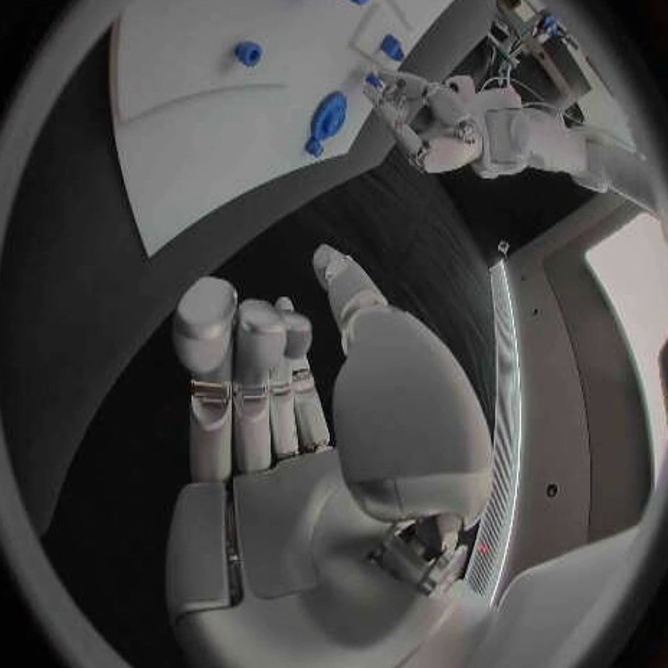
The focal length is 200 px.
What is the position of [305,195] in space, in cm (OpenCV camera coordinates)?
(-6.2, -25.0, 38.9)

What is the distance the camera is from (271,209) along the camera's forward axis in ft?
1.031

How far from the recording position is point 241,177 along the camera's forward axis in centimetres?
18.1

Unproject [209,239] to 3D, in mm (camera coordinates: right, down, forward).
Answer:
(-172, -105, 222)

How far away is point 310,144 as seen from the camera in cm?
22.3

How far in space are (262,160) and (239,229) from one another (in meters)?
0.110

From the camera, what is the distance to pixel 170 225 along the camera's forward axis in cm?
13.6

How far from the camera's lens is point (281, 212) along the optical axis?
34.9 cm

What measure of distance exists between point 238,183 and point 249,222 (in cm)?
10.2

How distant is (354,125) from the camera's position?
28.9 cm

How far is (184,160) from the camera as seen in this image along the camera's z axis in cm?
10.3

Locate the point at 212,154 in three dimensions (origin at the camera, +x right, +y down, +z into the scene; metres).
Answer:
(-0.109, -0.131, 0.125)

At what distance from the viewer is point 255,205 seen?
0.262 m

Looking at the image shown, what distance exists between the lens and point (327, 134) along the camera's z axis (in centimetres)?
21.4

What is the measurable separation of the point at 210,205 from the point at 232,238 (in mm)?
101
